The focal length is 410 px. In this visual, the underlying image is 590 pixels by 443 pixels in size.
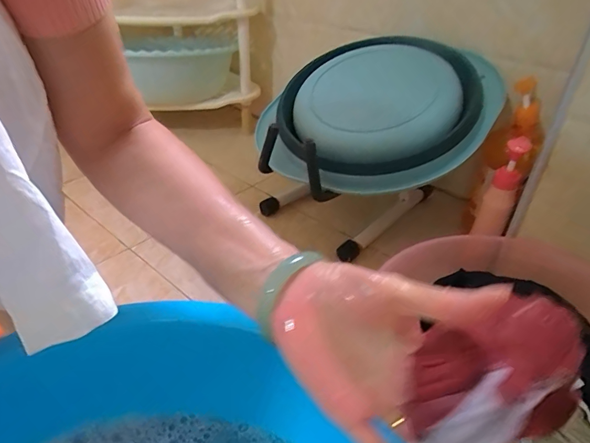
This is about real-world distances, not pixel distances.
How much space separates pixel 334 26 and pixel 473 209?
48.7 centimetres

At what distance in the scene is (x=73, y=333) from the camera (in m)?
0.26

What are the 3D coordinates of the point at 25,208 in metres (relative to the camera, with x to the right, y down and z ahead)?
(-0.148, -0.007, 0.224)

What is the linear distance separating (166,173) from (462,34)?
2.455 ft

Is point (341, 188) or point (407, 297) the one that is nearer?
point (407, 297)

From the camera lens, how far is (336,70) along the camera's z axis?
0.75 meters

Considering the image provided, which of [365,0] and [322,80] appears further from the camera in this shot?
[365,0]

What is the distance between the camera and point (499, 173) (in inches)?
23.37

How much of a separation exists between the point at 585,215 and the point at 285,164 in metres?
0.43

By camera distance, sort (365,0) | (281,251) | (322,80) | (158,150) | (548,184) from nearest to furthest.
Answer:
(281,251) → (158,150) → (548,184) → (322,80) → (365,0)

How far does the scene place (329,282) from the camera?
0.25 m

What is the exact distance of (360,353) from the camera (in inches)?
9.73

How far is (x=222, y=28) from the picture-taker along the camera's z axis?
3.934ft

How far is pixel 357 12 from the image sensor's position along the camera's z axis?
87.4 centimetres

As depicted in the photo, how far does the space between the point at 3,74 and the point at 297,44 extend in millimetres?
820

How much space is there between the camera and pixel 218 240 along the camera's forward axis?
0.28 meters

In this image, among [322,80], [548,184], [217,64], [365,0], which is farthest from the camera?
[217,64]

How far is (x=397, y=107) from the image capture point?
0.72 metres

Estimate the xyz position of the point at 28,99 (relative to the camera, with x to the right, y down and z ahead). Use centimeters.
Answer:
(-15.9, -7.3, 24.4)

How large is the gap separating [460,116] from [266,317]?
0.53m

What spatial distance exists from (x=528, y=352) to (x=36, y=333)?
0.962 feet

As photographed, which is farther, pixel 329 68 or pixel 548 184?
pixel 329 68

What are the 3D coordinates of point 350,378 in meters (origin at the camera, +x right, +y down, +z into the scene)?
(0.033, 0.094, 0.246)
